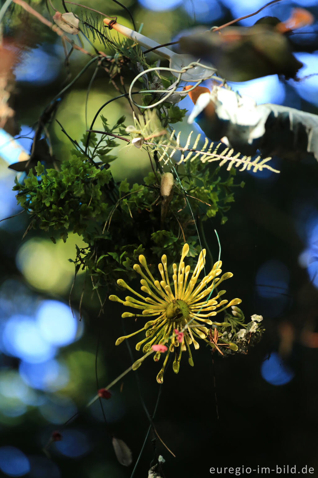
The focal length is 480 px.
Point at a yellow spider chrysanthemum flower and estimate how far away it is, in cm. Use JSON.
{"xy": [175, 306], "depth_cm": 36.7}
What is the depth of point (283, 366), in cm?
44.9
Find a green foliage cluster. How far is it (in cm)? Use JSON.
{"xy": [122, 207], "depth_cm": 41.3}
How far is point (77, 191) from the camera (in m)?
0.38
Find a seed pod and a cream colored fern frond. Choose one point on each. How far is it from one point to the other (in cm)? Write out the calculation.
Seed pod: pixel (167, 187), depth ≈ 38.6 cm
Cream colored fern frond: pixel (208, 154), depth ≈ 35.1 cm
Offset across the image ≈ 3.5 cm
Depth offset = 38.6 - 35.1 = 3.5 cm
Total distance = sqrt(offset across the image^2 + depth offset^2) = sqrt(3.5^2 + 3.5^2) = 4.9 cm
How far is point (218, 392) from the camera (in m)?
0.45
